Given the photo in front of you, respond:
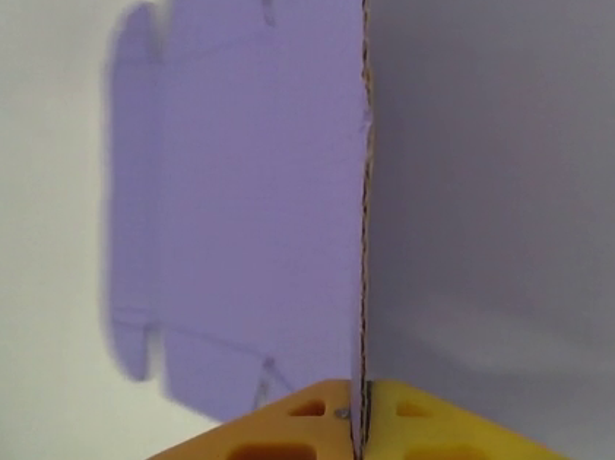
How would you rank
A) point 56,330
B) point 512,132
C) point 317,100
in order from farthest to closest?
1. point 56,330
2. point 317,100
3. point 512,132

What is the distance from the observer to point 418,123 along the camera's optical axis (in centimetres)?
20.3

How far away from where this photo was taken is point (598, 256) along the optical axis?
0.15 m

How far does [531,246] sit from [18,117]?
0.49 metres

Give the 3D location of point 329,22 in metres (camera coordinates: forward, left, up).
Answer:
(0.231, -0.009, 0.085)

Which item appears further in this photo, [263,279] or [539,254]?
[263,279]

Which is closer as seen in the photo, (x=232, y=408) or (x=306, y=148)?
(x=306, y=148)

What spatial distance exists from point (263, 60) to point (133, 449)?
0.23 metres

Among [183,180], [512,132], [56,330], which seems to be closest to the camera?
[512,132]

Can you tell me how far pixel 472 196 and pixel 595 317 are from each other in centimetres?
5.4

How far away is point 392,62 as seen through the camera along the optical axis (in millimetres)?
213

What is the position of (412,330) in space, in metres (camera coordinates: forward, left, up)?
(0.202, -0.038, -0.036)

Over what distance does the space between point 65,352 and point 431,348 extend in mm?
312

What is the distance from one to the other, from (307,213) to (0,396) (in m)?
0.41

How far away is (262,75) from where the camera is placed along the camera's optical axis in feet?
0.86

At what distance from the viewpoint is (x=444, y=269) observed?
0.632 feet

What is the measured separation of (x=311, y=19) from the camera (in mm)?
238

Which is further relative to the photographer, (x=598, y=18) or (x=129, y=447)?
(x=129, y=447)

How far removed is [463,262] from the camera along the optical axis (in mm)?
187

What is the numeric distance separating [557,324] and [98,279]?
0.31 m

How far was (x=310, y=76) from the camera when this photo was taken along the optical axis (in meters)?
0.24

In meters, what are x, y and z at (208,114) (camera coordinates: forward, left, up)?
(0.297, 0.051, 0.060)

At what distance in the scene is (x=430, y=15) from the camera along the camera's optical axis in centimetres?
20.0
